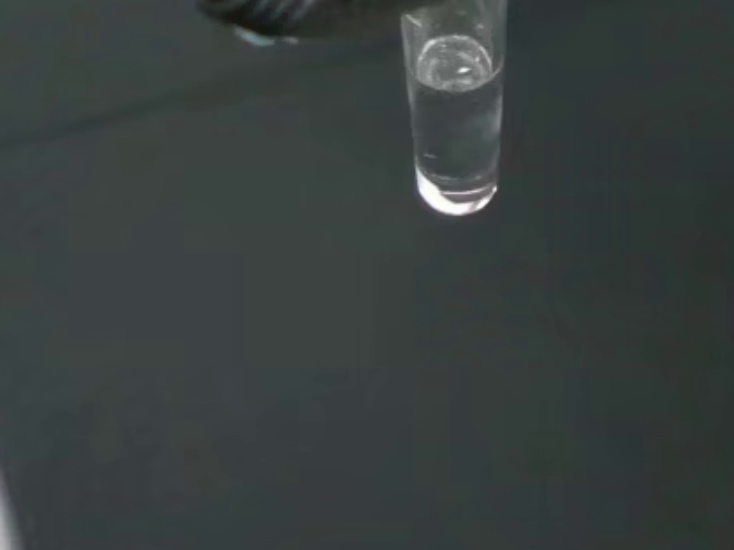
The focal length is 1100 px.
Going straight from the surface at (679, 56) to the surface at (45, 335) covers 36.8 centimeters.
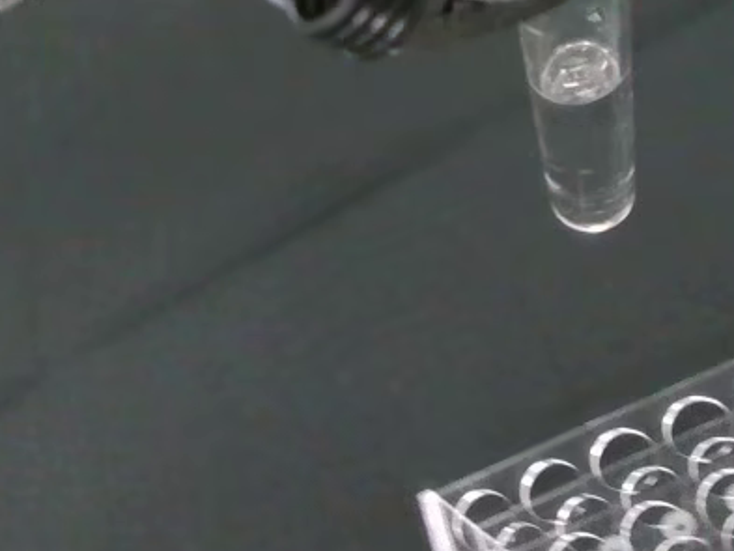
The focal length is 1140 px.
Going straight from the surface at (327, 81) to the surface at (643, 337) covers 22.7 centimeters.
